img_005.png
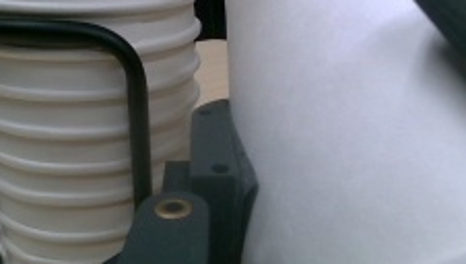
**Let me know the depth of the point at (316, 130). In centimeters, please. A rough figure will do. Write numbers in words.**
Seven centimetres

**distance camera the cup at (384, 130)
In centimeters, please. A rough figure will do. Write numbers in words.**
Seven centimetres

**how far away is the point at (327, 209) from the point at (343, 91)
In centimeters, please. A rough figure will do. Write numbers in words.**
Two centimetres

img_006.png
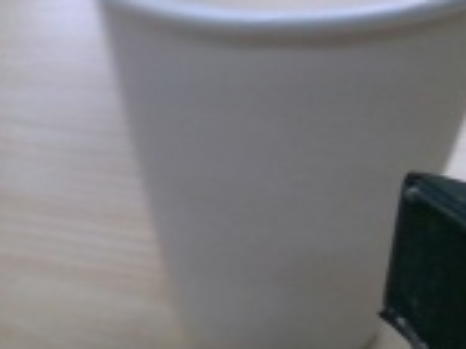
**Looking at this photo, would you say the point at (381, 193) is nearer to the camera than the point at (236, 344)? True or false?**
True

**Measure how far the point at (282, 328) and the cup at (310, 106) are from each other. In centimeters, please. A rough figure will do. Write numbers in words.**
Seven centimetres

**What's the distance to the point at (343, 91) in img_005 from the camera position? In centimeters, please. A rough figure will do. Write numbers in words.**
Seven centimetres

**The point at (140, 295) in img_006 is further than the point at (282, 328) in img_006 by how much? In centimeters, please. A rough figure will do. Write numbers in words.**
Three centimetres

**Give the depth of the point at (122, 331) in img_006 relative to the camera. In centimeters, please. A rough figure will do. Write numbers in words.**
Twenty centimetres

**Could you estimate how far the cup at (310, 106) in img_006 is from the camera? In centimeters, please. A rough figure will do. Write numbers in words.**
Thirteen centimetres

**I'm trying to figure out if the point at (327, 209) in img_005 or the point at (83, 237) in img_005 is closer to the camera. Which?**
The point at (327, 209) in img_005

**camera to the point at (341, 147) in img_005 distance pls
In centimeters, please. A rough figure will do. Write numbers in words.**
Seven centimetres

